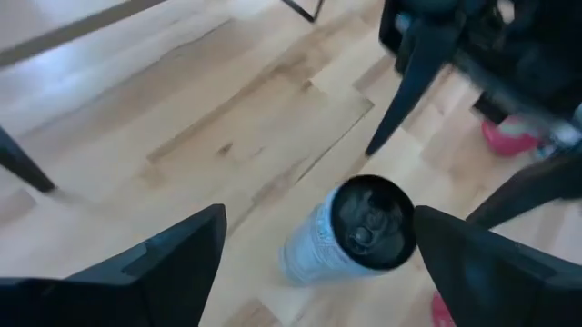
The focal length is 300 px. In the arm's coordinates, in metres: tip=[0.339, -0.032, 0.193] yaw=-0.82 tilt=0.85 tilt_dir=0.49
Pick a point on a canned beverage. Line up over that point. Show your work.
Canned beverage: pixel (352, 241)
Going straight down, the gripper lands at: (248, 276)
Error right in the picture ≈ 0.037 m
Error up in the picture ≈ 0.003 m
Picture right, in the arm's axes = (cos(yaw), sin(yaw)) = (cos(-0.82), sin(-0.82)) = (0.682, -0.731)
Picture up, in the arm's axes = (-sin(yaw), cos(yaw)) = (0.731, 0.682)
Move = error right × picture right + error up × picture up = 0.037 × (0.682, -0.731) + 0.003 × (0.731, 0.682) = (0.027, -0.025) m
Goal = tip + move = (0.339, -0.032) + (0.027, -0.025) = (0.366, -0.057) m
Distance to move = √(0.027² + (-0.025)²) = 0.037 m
Lined up before moving (within 0.02 m)? 0.037 ≥ 0.02, so no
